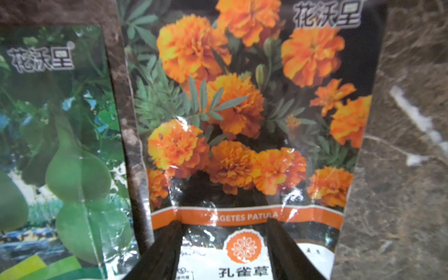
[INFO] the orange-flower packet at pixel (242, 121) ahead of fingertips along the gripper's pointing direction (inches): 0.5
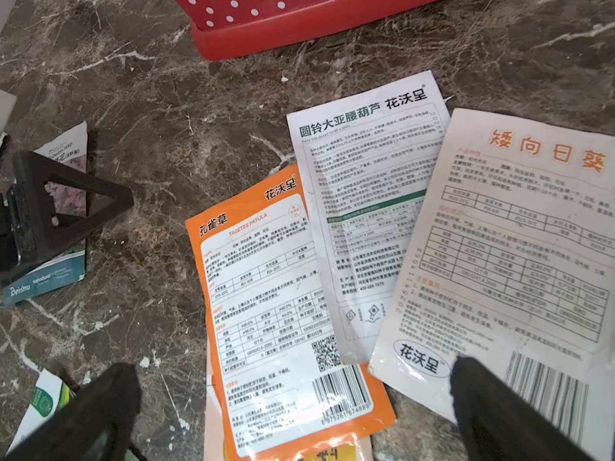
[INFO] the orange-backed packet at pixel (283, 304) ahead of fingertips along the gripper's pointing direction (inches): 4.1
